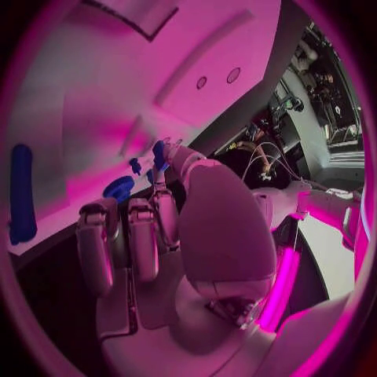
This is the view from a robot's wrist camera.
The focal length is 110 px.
Q1. depth from camera for the blue disc located at [119, 189]
Report lengths in inches.
A1. 6.4 inches

Q2. I'd like the distance from the camera to pixel [261, 123]. Report lengths in inches.
A2. 17.1 inches

Q3. How much distance lies between pixel [161, 107] and the blue disc located at [119, 189], point to point, in inches?
A3. 5.3 inches

Q4. dist pixel [133, 163] to pixel [243, 81], in inches?
A4. 7.5 inches

Q5. the depth at pixel [157, 96], in inches?
A5. 3.0 inches

